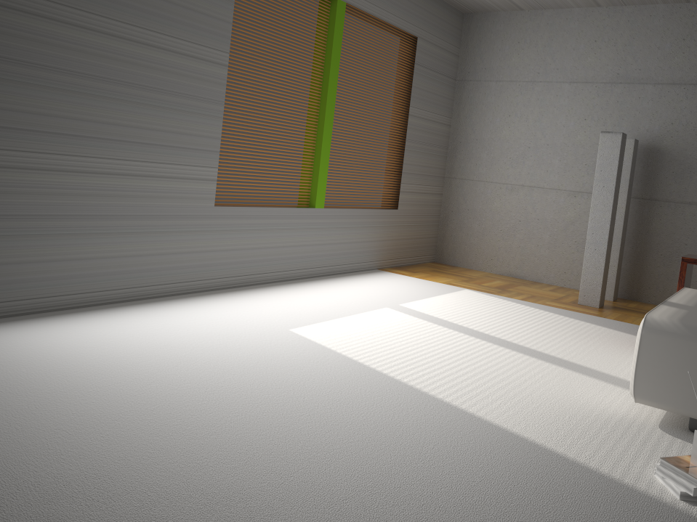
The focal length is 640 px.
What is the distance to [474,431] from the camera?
285 cm

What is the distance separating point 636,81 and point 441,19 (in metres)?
2.27

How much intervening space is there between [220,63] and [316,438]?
3127mm

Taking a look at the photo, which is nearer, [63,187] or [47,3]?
[47,3]

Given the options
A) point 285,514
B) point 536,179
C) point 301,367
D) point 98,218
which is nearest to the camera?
point 285,514

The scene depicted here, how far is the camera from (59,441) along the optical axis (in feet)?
7.69

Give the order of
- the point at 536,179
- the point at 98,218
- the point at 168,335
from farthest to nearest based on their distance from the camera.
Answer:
the point at 536,179
the point at 98,218
the point at 168,335

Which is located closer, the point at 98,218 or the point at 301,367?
the point at 301,367

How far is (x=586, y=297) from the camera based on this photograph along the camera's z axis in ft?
20.5

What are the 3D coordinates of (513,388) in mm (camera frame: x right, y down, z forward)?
(884, 677, 3501)

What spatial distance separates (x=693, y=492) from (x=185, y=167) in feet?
11.9

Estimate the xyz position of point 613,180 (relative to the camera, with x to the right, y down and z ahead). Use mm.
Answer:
(2506, -763, 6016)

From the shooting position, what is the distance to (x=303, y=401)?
2.97m

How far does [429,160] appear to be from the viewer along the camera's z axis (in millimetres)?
7643

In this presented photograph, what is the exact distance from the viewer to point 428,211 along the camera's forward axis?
783 cm

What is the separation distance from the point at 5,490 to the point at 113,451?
0.38 m

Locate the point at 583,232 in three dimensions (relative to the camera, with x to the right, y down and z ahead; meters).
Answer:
(2.62, -0.32, 7.13)

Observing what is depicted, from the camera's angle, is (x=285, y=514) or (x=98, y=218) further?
(x=98, y=218)

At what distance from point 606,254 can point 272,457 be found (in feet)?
15.3

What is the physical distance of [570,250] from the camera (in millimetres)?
7228

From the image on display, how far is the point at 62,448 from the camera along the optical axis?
2.30 metres

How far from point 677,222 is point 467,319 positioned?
303 centimetres

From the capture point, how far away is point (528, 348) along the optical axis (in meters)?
4.38
